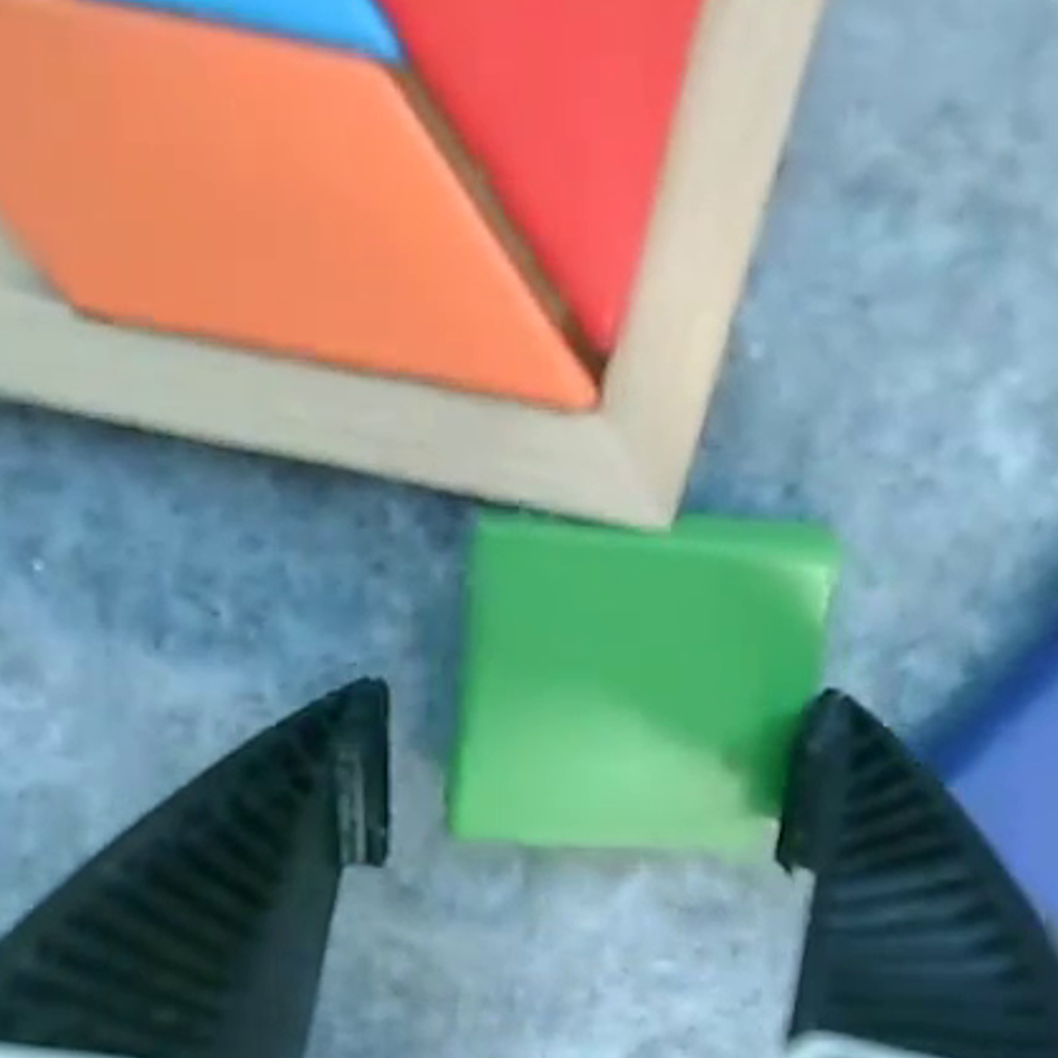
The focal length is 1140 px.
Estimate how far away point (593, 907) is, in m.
0.131
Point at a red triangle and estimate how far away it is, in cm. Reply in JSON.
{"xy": [542, 11], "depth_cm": 9.1}
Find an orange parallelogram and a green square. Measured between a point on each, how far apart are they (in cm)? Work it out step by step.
Orange parallelogram: pixel (211, 180), depth ≈ 9.6 cm
Green square: pixel (644, 666), depth ≈ 11.0 cm
Difference in the image plane ≈ 5.8 cm
Depth difference = 11.0 - 9.6 = 1.4 cm
Total distance = sqrt(difference in the image plane^2 + depth difference^2) = sqrt(5.8^2 + 1.4^2) = 6.0 cm
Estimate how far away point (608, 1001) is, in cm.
13.5
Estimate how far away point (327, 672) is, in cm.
12.2
